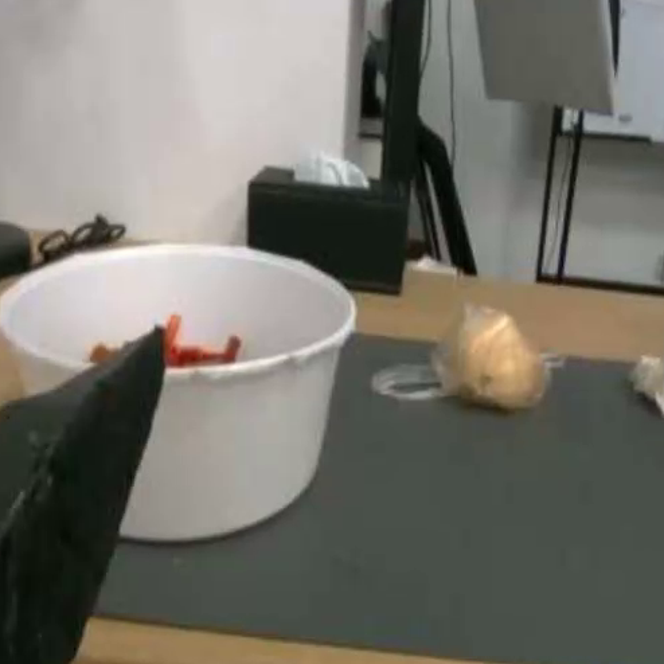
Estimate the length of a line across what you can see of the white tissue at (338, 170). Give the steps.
Real size ≈ 8.9 cm
Edge pixels: (296, 166), (364, 173)
Apparent size = √((364 − 296)² + (173 − 166)²) = 68 px
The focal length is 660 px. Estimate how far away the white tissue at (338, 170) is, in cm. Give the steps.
Depth = focal length × real size ÷ apparent size = 660 × 8.9 ÷ 68 = 86.4 cm
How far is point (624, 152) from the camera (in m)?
3.060
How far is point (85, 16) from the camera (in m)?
0.866
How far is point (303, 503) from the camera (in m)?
0.438
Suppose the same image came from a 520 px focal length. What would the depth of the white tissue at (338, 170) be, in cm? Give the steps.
Depth = focal length × real size ÷ apparent size = 520 × 8.9 ÷ 68 = 68.1 cm
